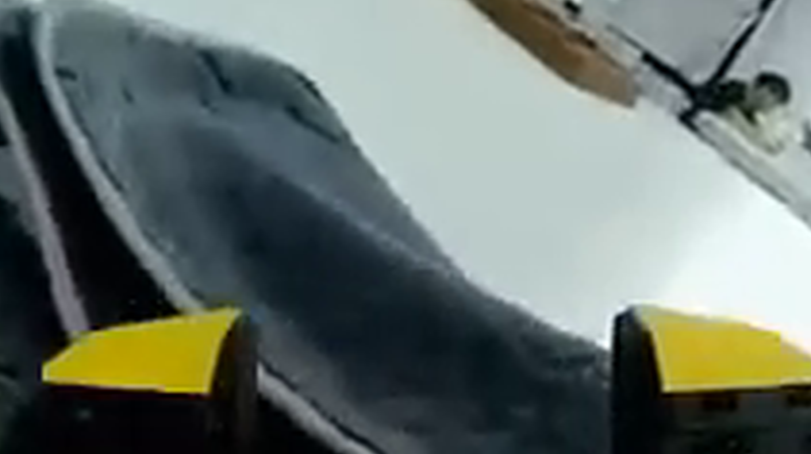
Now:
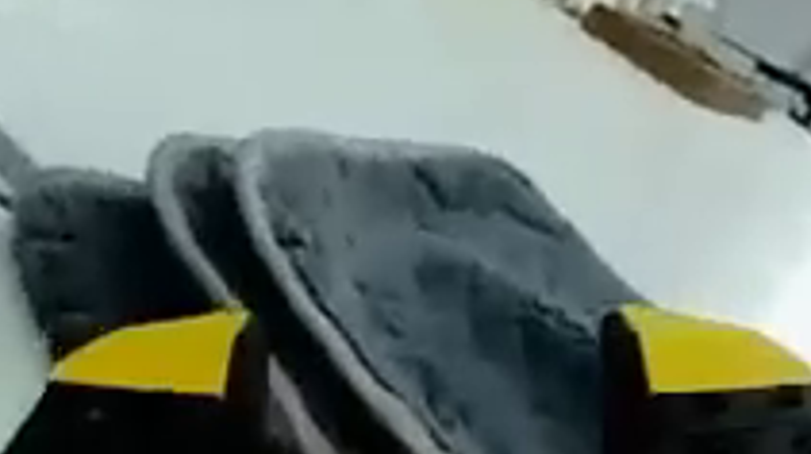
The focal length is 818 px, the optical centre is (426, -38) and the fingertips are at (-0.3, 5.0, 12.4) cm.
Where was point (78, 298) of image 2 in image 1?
out of view
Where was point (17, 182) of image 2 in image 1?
out of view
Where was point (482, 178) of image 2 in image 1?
[268, 75]
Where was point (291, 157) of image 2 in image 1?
[84, 19]
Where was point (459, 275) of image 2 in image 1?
[254, 172]
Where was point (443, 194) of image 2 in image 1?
[228, 81]
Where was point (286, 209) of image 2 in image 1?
[65, 55]
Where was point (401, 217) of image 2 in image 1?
[187, 95]
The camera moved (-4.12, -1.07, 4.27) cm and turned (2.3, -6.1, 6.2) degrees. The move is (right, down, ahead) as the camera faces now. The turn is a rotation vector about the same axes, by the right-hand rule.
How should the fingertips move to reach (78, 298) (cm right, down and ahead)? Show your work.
In image 1: out of view, so can't triangulate
Estimated depth ≈ 14.3 cm
Right of the camera ≈ -6.9 cm
Down from the camera ≈ 6.7 cm
Offset = (right, down, depth) - fingertips = (-6.9, 6.7, 14.3) - (-0.3, 5.0, 12.4) = (-6.6, 1.7, 1.9) cm
Would closing now pinch that exact spot? no
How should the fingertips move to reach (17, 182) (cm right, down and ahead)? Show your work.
In image 1: out of view, so can't triangulate
Estimated depth ≈ 17.0 cm
Right of the camera ≈ -9.6 cm
Down from the camera ≈ 5.2 cm
Offset = (right, down, depth) - fingertips = (-9.6, 5.2, 17.0) - (-0.3, 5.0, 12.4) = (-9.3, 0.2, 4.6) cm
Would closing now pinch that exact spot? no
